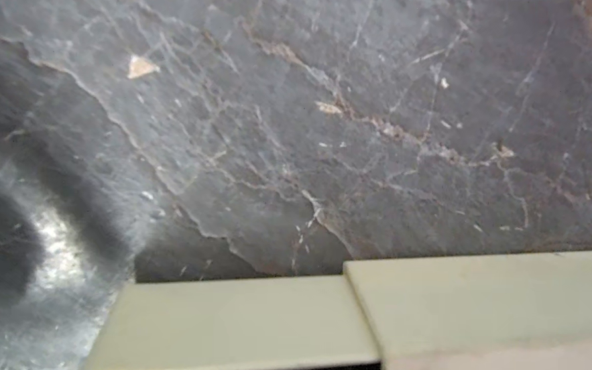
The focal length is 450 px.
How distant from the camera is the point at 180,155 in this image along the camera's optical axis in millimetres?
106

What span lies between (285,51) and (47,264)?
72 millimetres

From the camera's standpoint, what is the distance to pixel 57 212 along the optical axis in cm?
10.7

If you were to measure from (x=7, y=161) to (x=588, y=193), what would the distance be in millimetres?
146

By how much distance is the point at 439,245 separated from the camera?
120 millimetres

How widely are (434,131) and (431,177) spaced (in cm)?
1.1

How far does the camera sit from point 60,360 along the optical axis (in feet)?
0.383

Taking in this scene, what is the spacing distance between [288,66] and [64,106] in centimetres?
4.9

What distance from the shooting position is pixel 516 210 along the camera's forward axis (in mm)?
120

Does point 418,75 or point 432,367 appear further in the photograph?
point 418,75

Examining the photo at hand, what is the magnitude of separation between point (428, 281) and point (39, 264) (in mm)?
91

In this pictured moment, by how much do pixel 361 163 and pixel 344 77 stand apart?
0.067 ft

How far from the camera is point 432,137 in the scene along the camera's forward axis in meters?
0.111

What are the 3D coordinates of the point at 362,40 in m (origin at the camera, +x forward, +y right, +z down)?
(0.103, 0.016, -0.032)

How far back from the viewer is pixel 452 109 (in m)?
0.110

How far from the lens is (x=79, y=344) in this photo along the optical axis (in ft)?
0.380

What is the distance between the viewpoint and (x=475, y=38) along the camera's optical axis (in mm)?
106

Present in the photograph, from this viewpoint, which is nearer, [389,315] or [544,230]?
[389,315]

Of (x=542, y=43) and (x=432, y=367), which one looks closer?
(x=432, y=367)

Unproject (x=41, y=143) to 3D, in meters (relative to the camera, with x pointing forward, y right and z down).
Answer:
(0.103, -0.055, -0.009)

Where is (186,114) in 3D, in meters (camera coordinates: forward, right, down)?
(0.104, -0.024, -0.015)
